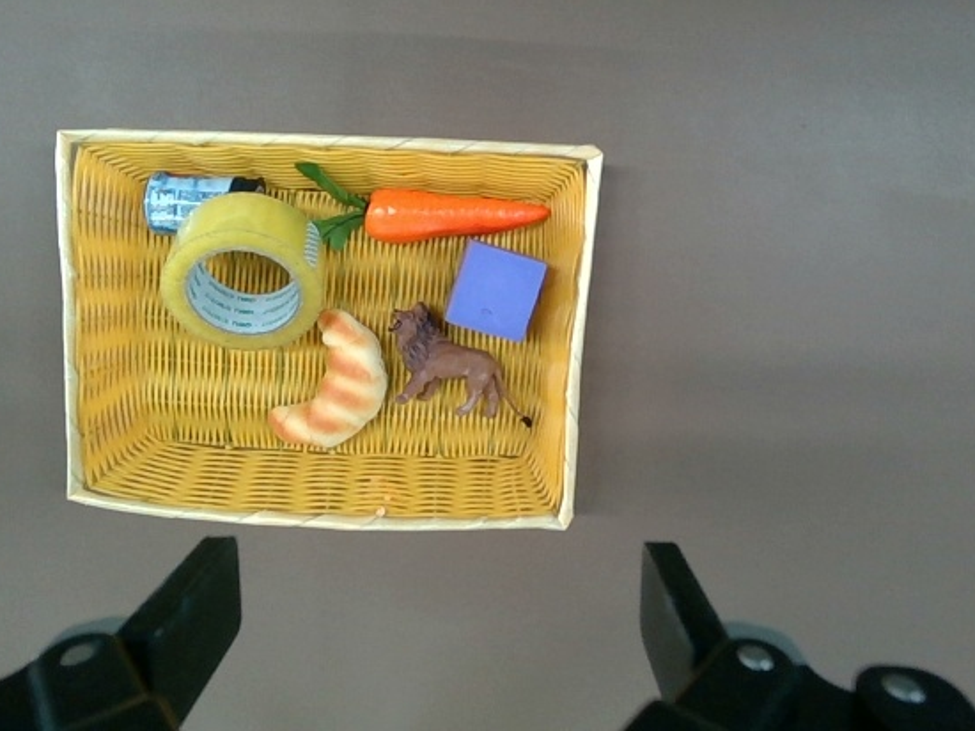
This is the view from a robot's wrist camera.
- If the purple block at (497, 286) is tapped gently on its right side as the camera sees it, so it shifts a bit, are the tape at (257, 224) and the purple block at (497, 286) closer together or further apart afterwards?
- closer together
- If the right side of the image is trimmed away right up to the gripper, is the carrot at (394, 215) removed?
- no
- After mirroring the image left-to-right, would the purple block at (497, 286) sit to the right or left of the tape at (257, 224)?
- left
